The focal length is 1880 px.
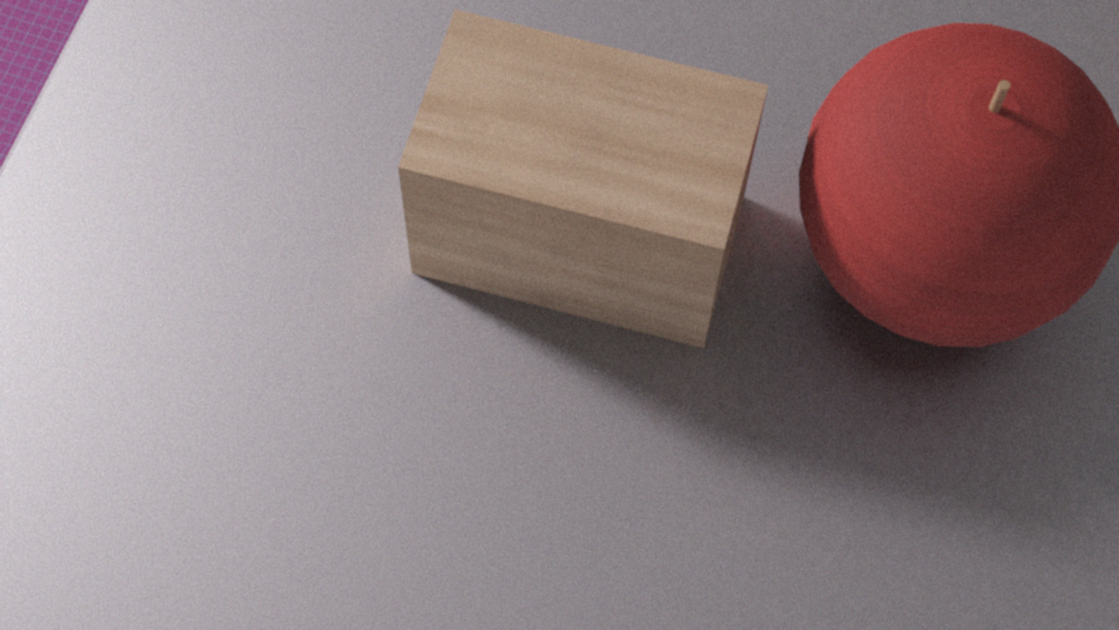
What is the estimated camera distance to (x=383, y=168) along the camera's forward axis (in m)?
0.514

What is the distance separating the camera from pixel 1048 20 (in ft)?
1.763

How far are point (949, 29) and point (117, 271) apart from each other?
0.224 m

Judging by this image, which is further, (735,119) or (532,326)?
(532,326)

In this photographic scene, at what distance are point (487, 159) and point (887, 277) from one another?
0.327ft

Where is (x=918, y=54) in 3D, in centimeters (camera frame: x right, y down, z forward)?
(8.6, -6.2, 45.1)

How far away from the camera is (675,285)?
0.465m

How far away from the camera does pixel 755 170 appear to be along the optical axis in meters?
0.516

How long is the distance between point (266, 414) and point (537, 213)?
0.092 m

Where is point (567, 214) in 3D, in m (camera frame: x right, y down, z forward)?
(0.002, -0.024, 0.447)

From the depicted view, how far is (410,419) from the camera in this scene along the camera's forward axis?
48.3cm

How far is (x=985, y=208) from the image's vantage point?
0.433 m

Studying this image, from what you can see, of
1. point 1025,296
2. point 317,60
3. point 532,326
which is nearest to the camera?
point 1025,296

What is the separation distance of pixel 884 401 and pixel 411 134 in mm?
141

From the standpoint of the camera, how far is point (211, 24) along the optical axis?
1.749 ft

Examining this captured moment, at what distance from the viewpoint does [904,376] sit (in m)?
0.490

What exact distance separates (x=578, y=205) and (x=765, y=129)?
3.76 inches

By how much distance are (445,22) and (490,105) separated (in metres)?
0.086

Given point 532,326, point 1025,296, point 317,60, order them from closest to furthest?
point 1025,296 < point 532,326 < point 317,60

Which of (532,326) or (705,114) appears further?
(532,326)

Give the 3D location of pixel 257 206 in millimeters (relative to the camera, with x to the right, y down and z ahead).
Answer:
(-82, -29, 509)

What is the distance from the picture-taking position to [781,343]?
19.44 inches
